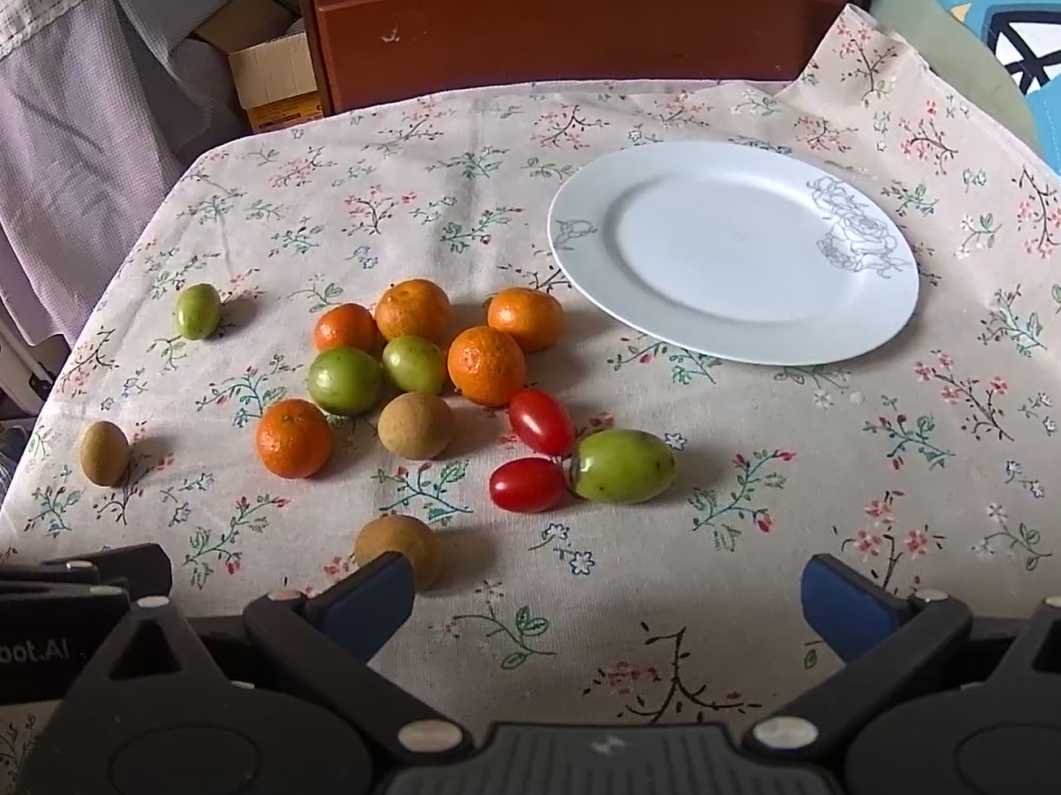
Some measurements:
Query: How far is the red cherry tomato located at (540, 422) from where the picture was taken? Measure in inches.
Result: 8.9 in
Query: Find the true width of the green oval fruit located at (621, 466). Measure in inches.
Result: 1.4 in
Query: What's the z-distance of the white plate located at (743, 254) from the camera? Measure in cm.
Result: 31.5 cm
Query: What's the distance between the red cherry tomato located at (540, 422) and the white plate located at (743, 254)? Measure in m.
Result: 0.161 m
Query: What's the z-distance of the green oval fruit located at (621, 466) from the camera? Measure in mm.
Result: 205 mm
